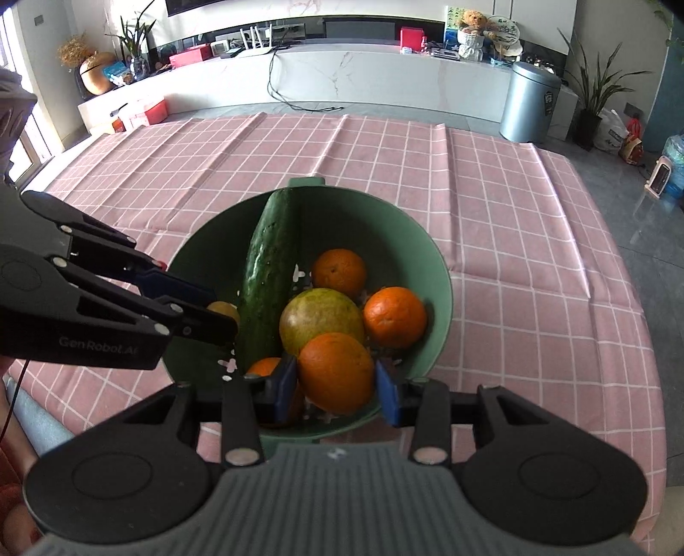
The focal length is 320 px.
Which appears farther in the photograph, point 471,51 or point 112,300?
point 471,51

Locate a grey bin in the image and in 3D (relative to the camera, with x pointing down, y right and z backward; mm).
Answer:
(530, 103), at (-817, 847, -1048)

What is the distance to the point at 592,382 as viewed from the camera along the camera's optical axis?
21.3cm

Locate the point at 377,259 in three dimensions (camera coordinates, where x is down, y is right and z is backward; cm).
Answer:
(-2.4, 3.2, -26.5)

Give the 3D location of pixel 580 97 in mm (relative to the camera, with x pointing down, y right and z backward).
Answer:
(-1086, 1375, -1171)

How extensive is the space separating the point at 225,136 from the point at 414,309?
0.483m

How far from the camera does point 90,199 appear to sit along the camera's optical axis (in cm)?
42.8

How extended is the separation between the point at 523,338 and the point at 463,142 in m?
0.348

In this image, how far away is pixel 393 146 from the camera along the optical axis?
1.446ft

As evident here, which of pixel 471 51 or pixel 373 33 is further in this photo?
pixel 373 33

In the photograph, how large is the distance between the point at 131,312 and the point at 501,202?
0.400 meters

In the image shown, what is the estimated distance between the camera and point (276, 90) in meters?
1.514

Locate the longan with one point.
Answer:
(223, 310)

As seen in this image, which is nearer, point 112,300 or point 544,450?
point 544,450

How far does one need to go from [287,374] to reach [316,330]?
0.260 ft

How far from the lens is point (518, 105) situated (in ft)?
3.634

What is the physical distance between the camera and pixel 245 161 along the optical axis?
43.6 cm

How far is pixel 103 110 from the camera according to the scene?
5.496ft

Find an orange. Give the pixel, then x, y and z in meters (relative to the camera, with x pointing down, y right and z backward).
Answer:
(336, 372), at (0.035, -0.001, -0.132)

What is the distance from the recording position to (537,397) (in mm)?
214
